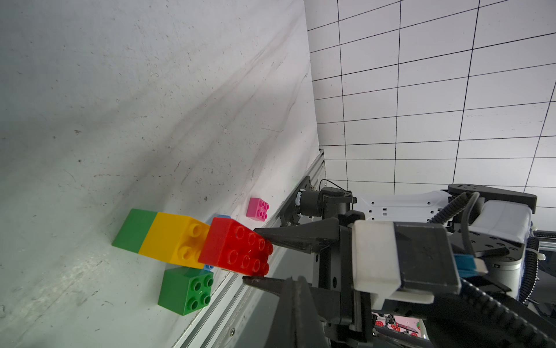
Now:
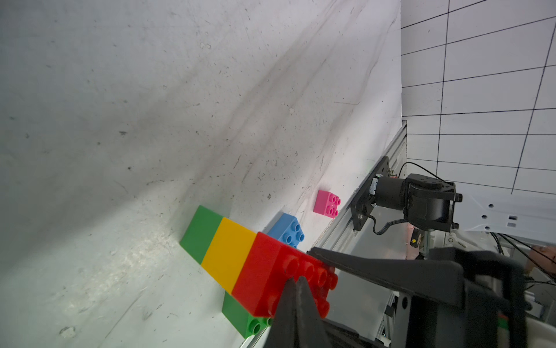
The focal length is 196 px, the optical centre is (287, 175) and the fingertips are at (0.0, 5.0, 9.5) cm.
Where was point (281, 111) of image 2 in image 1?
[216, 130]
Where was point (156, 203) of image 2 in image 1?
[101, 194]
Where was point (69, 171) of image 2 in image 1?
[23, 157]
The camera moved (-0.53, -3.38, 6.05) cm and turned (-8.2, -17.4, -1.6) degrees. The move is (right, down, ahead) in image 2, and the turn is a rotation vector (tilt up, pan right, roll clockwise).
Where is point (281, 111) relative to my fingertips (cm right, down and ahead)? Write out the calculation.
Same point in image 1: (216, 130)
Lens distortion: small
With the camera's turn undone = (216, 130) rotated by (8.2, 17.4, 1.6) degrees = (278, 102)
Disparity in y = 102 - 111 = -9 px, too small to triangulate
Estimated depth ≈ 21.6 cm
Right of the camera ≈ -0.6 cm
Down from the camera ≈ -6.6 cm
Offset = (right, down, depth) - fingertips = (-0.6, -6.6, 21.6) - (0.0, 5.0, 9.5) = (-0.6, -11.6, 12.1) cm
Between the fingers? no
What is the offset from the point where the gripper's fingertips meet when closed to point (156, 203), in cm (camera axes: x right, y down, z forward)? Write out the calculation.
Same point in image 1: (101, 194)
Lens distortion: small
With the camera's turn undone = (101, 194) rotated by (8.2, 17.4, 1.6) degrees = (191, 161)
Disparity in y = 161 - 203 = -42 px
Pixels from centre = 161 - 175 = -14 px
Depth = (focal length × move down - pixels from centre × move ahead) / disparity = (196 × (-3.38) - (-14) × 6.05) / (-42) = (-662.48 - (-84.7)) / (-42) = -577.78 / (-42) = 13.8 cm
Right of the camera = (x - centre x) × depth / focal length = (156 - 287) × 13.8 / 196 = -9.2 cm
Down from the camera = (y - centre y) × depth / focal length = (203 - 175) × 13.8 / 196 = 2.0 cm
Offset = (right, down, depth) - fingertips = (-9.2, 2.0, 13.8) - (0.0, 5.0, 9.5) = (-9.2, -3.0, 4.3) cm
Between the fingers? no
